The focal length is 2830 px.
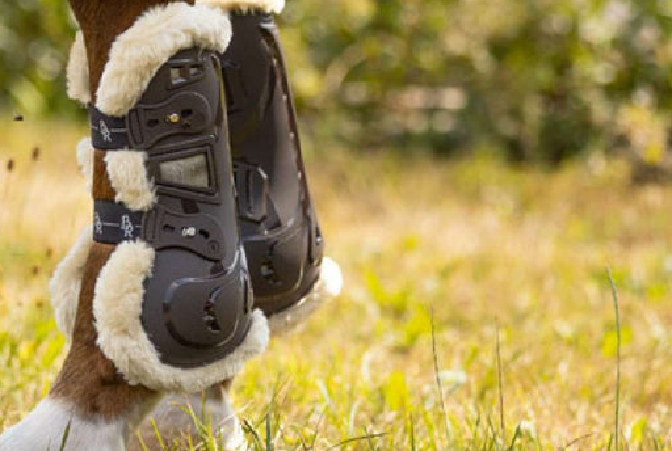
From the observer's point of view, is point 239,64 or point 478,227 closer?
point 239,64

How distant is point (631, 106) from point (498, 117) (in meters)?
0.60

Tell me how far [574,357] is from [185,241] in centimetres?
199

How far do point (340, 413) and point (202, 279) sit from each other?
947 mm

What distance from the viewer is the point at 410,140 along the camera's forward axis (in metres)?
9.76

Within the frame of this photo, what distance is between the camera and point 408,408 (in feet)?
15.3

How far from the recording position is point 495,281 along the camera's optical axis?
262 inches

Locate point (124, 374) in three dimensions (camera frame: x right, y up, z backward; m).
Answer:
(-0.28, -0.19, -3.68)

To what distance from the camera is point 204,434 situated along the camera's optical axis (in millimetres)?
4063

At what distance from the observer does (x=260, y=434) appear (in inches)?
171

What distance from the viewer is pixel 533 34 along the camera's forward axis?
9.26m

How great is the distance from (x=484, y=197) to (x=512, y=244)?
1.09m

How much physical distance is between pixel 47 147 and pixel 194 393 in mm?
5360

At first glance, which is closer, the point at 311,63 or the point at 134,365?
the point at 134,365

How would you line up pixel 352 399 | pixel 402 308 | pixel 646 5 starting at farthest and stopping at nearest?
pixel 646 5 > pixel 402 308 > pixel 352 399

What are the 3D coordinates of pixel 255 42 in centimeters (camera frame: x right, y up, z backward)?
(-12, 27, -422)

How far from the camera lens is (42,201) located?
768cm

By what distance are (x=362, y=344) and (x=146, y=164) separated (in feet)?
7.11

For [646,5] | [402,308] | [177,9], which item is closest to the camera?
[177,9]

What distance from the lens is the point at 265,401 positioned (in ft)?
15.3

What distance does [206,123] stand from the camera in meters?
3.69

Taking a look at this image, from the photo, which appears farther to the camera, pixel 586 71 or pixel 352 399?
pixel 586 71

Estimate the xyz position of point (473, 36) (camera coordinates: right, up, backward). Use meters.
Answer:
(0.45, 0.62, -9.19)
